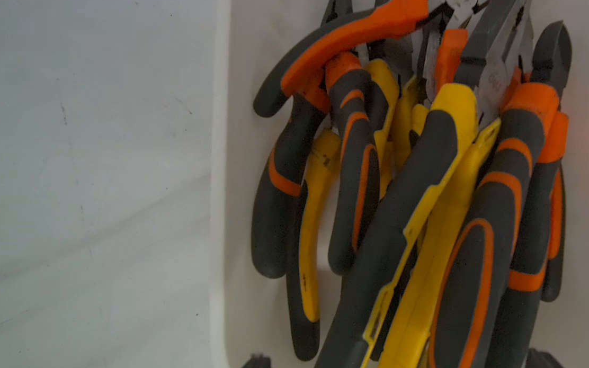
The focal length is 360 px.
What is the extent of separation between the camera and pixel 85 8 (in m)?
0.237

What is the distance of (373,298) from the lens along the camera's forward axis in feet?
0.404

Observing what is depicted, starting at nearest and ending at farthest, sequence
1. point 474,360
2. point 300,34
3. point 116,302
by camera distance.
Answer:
point 474,360 → point 300,34 → point 116,302

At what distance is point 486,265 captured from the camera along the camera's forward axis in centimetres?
11.4

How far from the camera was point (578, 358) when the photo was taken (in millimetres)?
131

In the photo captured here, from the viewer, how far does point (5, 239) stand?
0.790ft

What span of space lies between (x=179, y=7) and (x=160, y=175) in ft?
0.298

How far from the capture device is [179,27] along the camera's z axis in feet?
0.738

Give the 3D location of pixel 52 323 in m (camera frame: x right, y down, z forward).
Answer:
(-0.122, 0.068, 0.234)

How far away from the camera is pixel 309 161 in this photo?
0.183m

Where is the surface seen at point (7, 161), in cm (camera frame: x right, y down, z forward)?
(-14.9, -1.3, 24.2)

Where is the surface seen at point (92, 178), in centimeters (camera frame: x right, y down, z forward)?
(-10.5, -0.4, 23.2)

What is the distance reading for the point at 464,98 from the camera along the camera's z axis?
12.0 cm

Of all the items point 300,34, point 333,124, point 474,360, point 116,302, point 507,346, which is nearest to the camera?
point 474,360

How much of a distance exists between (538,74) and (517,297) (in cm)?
9.1

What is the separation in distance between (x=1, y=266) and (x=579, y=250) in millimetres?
295

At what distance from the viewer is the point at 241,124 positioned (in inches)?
6.27

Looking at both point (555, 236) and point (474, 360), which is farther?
point (555, 236)

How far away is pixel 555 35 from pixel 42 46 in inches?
10.67

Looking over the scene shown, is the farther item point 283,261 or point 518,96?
point 283,261

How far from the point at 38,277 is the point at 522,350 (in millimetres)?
248

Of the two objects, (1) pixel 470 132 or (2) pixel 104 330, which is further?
(2) pixel 104 330

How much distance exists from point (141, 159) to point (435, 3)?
0.175m
